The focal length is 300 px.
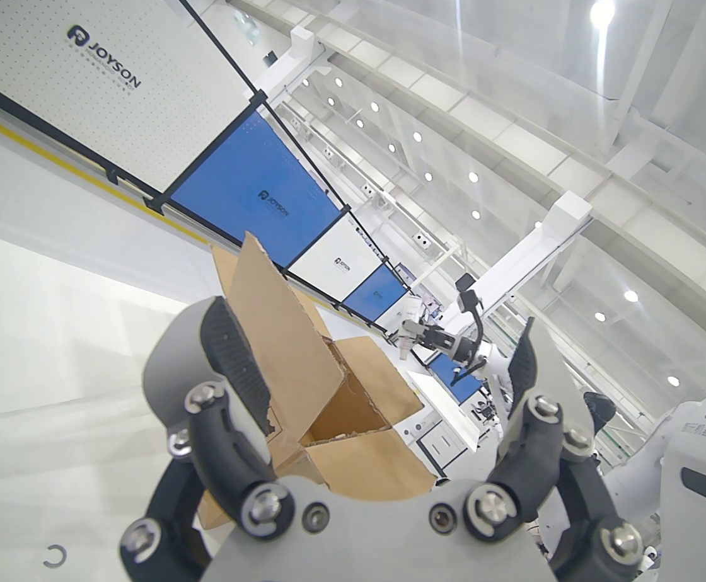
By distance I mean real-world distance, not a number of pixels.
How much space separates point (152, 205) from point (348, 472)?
2695 mm

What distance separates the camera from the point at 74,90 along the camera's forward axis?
1.72m

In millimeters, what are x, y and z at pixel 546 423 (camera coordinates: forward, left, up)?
(73, -51, -35)

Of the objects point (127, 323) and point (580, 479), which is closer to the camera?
point (580, 479)

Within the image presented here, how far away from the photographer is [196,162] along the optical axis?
7.822 feet

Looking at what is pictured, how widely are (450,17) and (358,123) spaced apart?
9.963ft

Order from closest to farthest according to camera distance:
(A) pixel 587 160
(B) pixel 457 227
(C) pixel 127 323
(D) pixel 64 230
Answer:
(C) pixel 127 323
(D) pixel 64 230
(A) pixel 587 160
(B) pixel 457 227

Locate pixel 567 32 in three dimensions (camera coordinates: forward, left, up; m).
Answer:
(3.839, -2.981, 3.668)

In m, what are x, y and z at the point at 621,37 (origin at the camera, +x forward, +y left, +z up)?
(3.367, -3.446, 3.329)

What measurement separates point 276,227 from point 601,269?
570.0cm

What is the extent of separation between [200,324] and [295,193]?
317.5 centimetres

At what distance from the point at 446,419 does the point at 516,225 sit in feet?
18.39

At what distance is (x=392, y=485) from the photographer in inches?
14.73

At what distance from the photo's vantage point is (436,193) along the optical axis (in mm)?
7283

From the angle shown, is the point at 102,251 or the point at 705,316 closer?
the point at 102,251

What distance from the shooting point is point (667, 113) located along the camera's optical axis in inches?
136.85

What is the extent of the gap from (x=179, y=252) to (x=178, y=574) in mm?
2519

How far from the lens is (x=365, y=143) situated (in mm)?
7571

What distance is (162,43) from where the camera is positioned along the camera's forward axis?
1.79 m

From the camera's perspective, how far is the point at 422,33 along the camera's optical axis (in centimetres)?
559.2

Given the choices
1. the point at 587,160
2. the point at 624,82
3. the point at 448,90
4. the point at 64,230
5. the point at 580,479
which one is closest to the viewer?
the point at 580,479

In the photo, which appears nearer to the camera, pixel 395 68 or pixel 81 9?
pixel 81 9

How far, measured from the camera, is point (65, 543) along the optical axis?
0.24m
